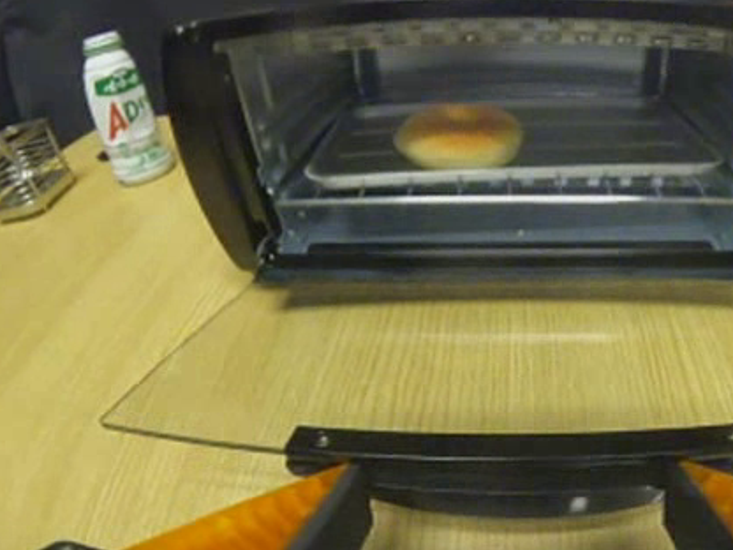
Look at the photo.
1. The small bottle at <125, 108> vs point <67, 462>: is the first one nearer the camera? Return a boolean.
false
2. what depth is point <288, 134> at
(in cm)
About 31.3cm.
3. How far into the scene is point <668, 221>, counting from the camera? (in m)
Estimated at 0.243m.
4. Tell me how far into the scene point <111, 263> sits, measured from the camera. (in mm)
Roughly 385mm from the viewpoint.
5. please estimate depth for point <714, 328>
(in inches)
About 8.9in.
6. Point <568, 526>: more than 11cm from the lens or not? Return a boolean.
true
